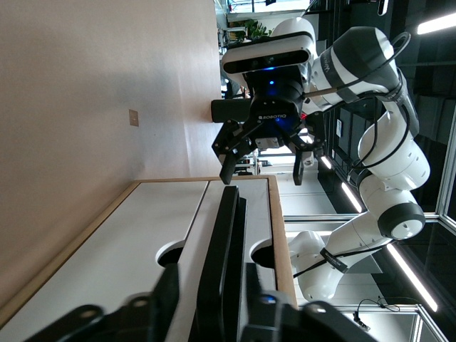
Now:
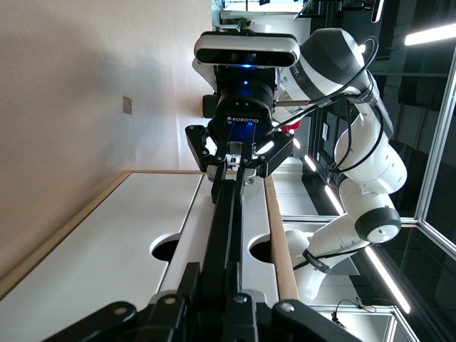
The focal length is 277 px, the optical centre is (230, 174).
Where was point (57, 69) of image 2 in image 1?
[63, 91]
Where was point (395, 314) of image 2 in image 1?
[421, 313]
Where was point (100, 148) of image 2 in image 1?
[108, 161]
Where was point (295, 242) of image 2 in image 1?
[310, 242]
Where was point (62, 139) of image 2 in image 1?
[71, 156]
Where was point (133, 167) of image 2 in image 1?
[142, 177]
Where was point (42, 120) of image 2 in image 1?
[51, 140]
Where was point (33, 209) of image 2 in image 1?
[47, 223]
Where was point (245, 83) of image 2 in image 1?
moved
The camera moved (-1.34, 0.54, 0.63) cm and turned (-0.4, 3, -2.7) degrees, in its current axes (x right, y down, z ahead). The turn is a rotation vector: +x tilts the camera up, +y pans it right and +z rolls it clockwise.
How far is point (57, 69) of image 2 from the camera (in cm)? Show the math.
In image 1: (63, 91)
Lens distortion: small
Without the rotation = (63, 91) rotated by (0.4, -3, 2.7) degrees = (47, 78)
Disparity in x = 47 - 57 = -10 px
Pixels from centre = 47 - 230 = -183 px
Depth = (focal length * move right - pixels from centre * move ahead) / disparity = (277 * (-1.34) - (-183) * 0.63) / (-10) = (-371.18 - (-115.29)) / (-10) = -255.89 / (-10) = 25.6 cm
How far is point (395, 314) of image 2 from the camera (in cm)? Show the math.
In image 1: (421, 313)
Lens distortion: small
Without the rotation = (421, 313) rotated by (0.4, -3, 2.7) degrees = (393, 314)
Disparity in x = 393 - 395 = -2 px, too small to triangulate
Depth: about 169.3 cm
